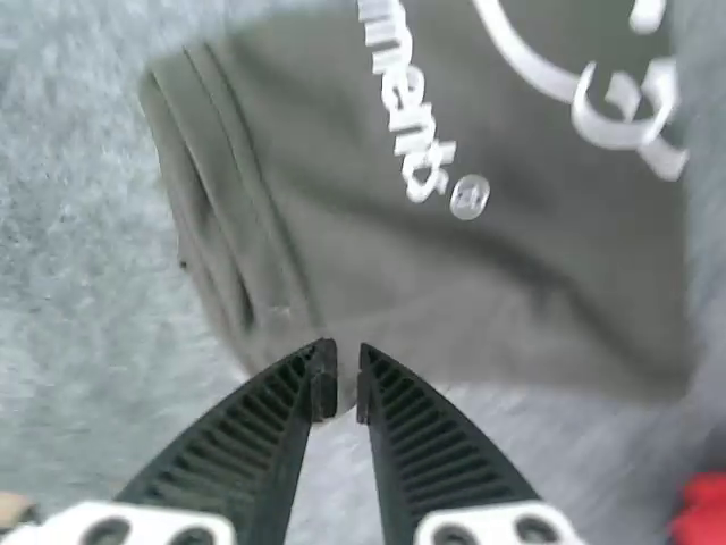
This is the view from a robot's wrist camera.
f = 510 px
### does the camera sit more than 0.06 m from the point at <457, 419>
yes

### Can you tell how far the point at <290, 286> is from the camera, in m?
0.207 m

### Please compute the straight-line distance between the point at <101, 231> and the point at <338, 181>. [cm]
9.5 cm

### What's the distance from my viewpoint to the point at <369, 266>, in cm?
20.3 cm

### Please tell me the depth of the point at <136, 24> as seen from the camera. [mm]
175 mm

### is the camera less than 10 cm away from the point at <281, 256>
no

